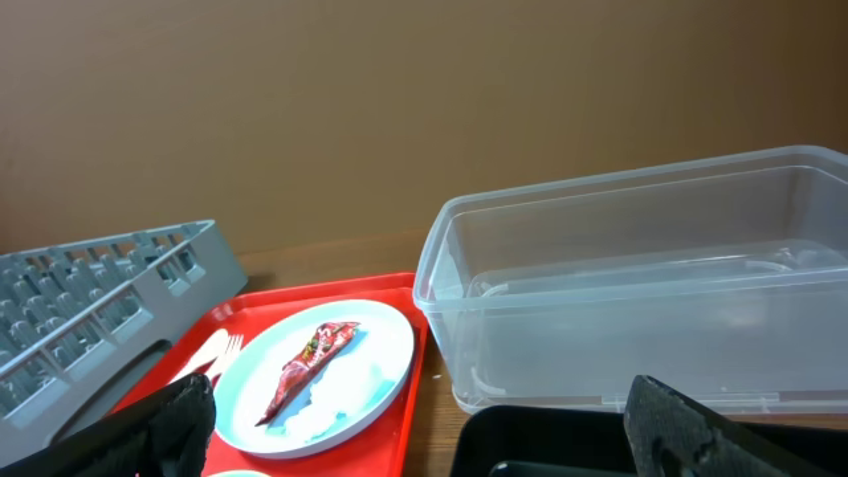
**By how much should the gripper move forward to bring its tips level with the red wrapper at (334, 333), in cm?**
About 28.0 cm along the axis.

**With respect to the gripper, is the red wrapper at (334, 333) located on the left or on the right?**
It's left for the red wrapper at (334, 333).

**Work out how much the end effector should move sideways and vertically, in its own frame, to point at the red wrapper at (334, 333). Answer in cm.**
Go 8.7 cm left and 19.5 cm down.

